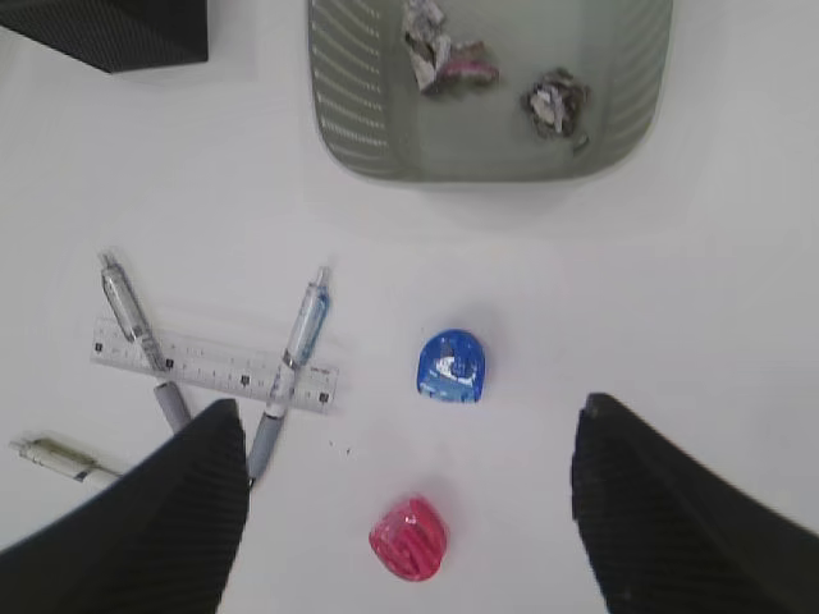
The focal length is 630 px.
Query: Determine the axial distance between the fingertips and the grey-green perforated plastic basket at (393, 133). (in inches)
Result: 10.5 inches
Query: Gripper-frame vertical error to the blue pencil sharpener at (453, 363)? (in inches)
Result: 4.3 inches down
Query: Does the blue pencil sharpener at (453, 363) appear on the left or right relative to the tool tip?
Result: right
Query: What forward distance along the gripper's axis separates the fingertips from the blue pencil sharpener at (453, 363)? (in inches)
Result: 7.6 inches
